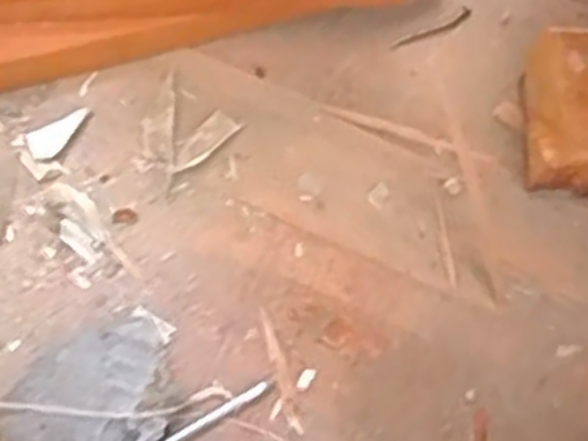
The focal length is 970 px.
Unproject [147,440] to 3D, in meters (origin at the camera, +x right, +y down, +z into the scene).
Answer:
(-0.049, 0.073, 0.320)

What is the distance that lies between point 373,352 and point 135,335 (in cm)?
8.5

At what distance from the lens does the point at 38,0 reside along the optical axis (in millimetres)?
352

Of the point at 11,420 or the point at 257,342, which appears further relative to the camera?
the point at 257,342

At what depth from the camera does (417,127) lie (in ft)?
1.242

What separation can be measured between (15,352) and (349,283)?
0.122 m

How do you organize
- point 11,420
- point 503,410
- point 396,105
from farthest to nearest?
point 396,105, point 503,410, point 11,420

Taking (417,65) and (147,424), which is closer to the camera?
(147,424)

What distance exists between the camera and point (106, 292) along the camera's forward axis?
13.66 inches

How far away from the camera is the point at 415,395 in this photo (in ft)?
1.127

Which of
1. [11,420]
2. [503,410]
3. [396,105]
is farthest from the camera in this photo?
[396,105]

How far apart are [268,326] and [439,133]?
0.101 meters

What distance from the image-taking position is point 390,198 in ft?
1.206

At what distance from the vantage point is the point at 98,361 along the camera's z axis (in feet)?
1.047

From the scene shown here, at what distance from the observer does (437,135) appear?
0.377 meters

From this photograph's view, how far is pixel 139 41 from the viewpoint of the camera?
0.370 metres

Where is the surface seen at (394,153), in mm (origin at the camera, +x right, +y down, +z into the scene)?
(38, -25, 374)

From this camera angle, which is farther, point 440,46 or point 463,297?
point 440,46

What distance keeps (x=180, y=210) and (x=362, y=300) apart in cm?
7.5

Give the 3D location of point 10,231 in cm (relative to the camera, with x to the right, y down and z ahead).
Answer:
(-10.4, 0.4, 35.2)

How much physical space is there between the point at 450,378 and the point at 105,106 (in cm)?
16.4

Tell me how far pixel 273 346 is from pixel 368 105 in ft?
0.337

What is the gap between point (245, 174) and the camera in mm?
367
